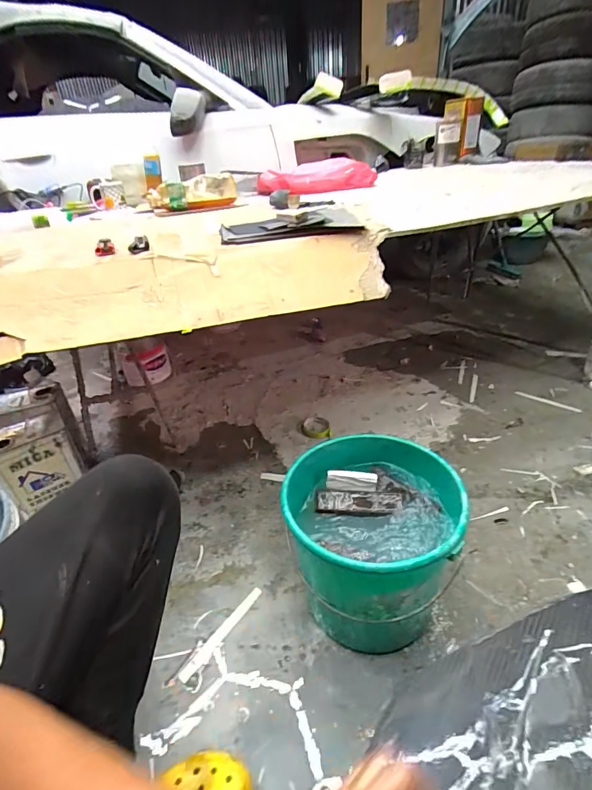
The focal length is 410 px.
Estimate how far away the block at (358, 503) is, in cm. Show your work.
Edge pixels: (315, 502), (401, 504)
True size ~ 15.0 cm
Apparent size = sqrt((401 - 315)**2 + (504 - 502)**2) = 86 px
Depth = focal length * true size / apparent size = 410 * 15.0 / 86 = 71.5 cm
